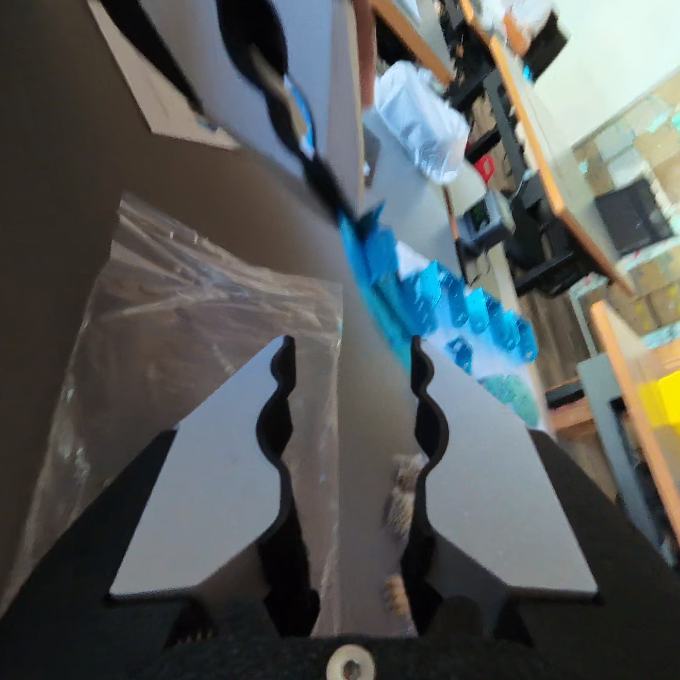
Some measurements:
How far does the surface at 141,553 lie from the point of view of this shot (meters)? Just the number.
0.065

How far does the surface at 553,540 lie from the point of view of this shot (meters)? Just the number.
0.064

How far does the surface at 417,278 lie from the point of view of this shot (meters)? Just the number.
0.512

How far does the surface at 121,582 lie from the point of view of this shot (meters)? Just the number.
0.061

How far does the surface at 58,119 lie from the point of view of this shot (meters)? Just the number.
0.293

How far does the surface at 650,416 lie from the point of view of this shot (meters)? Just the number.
1.062

